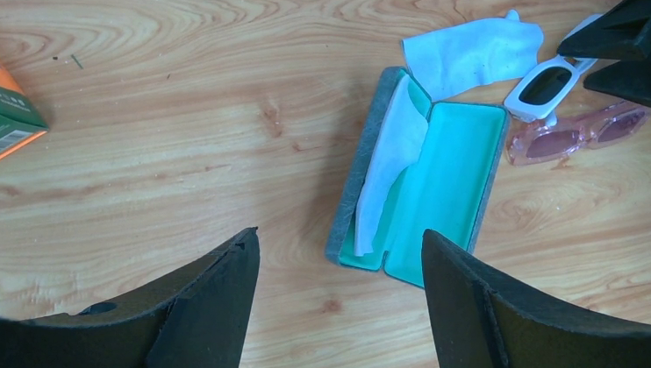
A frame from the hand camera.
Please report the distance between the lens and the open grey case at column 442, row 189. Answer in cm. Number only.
31.5
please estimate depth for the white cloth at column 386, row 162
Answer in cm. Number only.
29.2
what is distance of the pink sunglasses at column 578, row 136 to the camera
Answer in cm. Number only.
33.6
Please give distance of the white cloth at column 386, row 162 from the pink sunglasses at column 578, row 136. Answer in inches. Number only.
7.6
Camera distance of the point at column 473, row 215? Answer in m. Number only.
0.295
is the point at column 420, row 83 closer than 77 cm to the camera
yes
